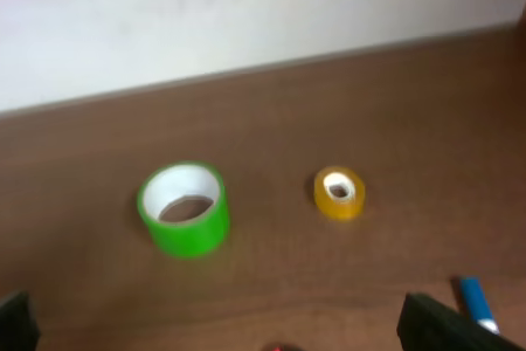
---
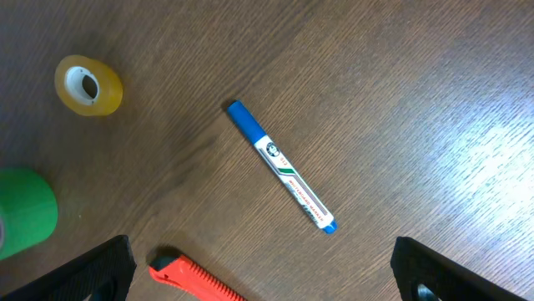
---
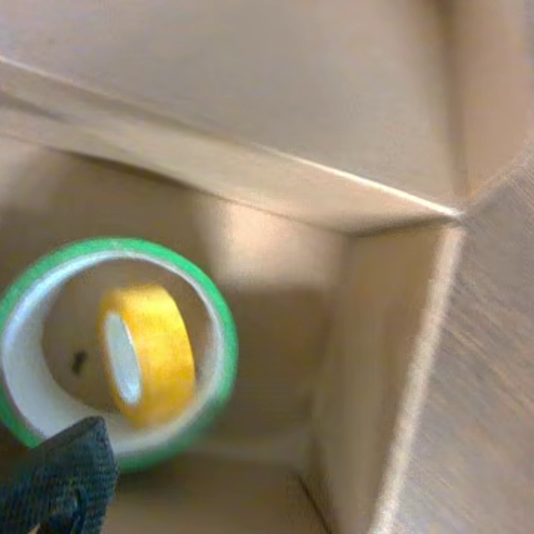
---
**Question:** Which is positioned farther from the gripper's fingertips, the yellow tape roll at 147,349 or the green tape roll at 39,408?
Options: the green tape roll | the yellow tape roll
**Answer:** the green tape roll

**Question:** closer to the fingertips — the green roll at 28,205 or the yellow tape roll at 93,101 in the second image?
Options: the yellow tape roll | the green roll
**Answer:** the yellow tape roll

